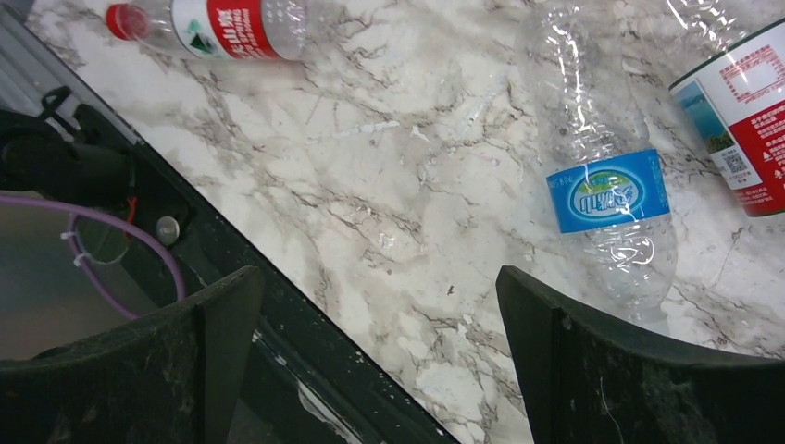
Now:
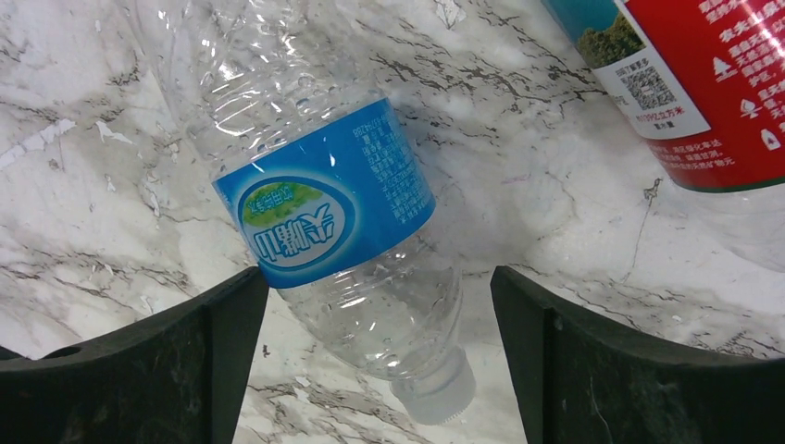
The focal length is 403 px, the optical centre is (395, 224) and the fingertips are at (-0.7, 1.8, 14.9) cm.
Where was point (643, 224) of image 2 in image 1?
[729, 253]
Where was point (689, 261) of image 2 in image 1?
[756, 283]
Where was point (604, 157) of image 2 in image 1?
[709, 209]
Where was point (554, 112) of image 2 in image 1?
[684, 178]
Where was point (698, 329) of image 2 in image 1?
[759, 334]
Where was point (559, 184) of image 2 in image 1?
[680, 218]
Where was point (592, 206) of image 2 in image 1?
[698, 236]
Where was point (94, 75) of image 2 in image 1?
[426, 103]
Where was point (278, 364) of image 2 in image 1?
[455, 302]
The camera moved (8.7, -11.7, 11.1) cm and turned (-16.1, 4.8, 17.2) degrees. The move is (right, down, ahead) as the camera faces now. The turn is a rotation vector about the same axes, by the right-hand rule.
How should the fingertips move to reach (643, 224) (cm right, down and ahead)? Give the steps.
Same point in image 1: (729, 253)
Lens distortion: small
Without the rotation = (729, 253) rotated by (16.1, -4.8, -17.2) degrees = (669, 46)
Parallax in y = 46 - 224 = -178 px
Pixels from centre = 46 - 224 = -178 px
Depth = (focal length × move down - pixels from centre × move ahead) / parallax = (403 × (-11.7) - (-178) × 11.1) / (-178) = (-4715.1 - (-1975.8)) / (-178) = -2739.3 / (-178) = 15.4 cm
Right of the camera = (x - centre x) × depth / focal length = (643 - 395) × 15.4 / 403 = 9.5 cm
Down from the camera = (y - centre y) × depth / focal length = (224 - 224) × 15.4 / 403 = 0.0 cm
From the fingertips = (right, down, depth) - fingertips = (9.5, 0.0, 15.4) - (-0.7, 1.8, 14.9) = (10.2, -1.8, 0.5) cm
Would closing now pinch that exact spot? no
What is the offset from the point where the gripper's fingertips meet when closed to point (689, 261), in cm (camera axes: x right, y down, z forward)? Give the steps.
Same point in image 1: (756, 283)
Lens distortion: small
Without the rotation = (756, 283) rotated by (16.1, -4.8, -17.2) degrees = (695, 69)
Parallax in y = 69 - 261 = -192 px
Pixels from centre = 69 - 224 = -155 px
Depth = (focal length × move down - pixels from centre × move ahead) / parallax = (403 × (-11.7) - (-155) × 11.1) / (-192) = (-4715.1 - (-1720.5)) / (-192) = -2994.6 / (-192) = 15.6 cm
Right of the camera = (x - centre x) × depth / focal length = (689 - 395) × 15.6 / 403 = 11.4 cm
Down from the camera = (y - centre y) × depth / focal length = (261 - 224) × 15.6 / 403 = 1.4 cm
From the fingertips = (right, down, depth) - fingertips = (11.4, 1.4, 15.6) - (-0.7, 1.8, 14.9) = (12.1, -0.4, 0.7) cm
Would closing now pinch that exact spot? no
